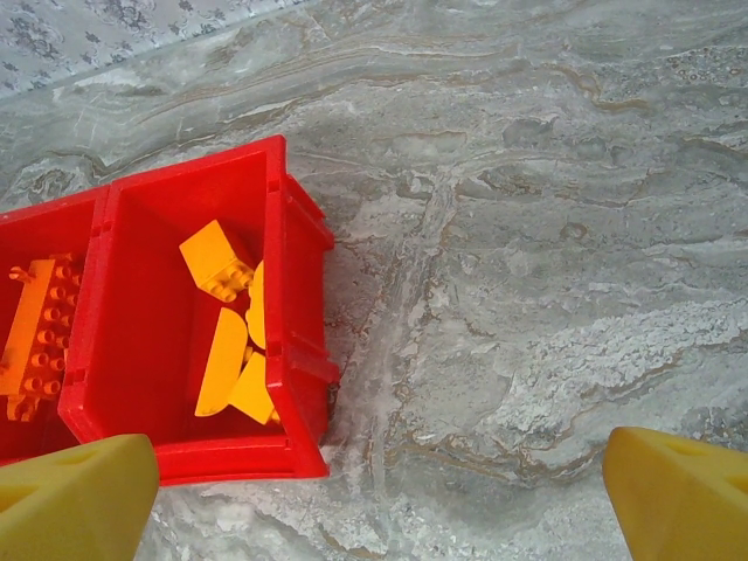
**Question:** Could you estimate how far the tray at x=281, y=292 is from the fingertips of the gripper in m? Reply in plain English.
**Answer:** Measured from the fingertips, the tray is 0.137 meters away.

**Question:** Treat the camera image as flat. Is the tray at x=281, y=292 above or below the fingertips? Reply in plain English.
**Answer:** In the camera image, the tray at x=281, y=292 is above the fingertips.

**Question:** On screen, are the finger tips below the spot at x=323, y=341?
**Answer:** Yes.

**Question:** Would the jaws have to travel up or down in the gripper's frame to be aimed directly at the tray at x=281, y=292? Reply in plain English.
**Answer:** To aim directly at the tray at x=281, y=292, the end effector must shift, in its own frame, down.

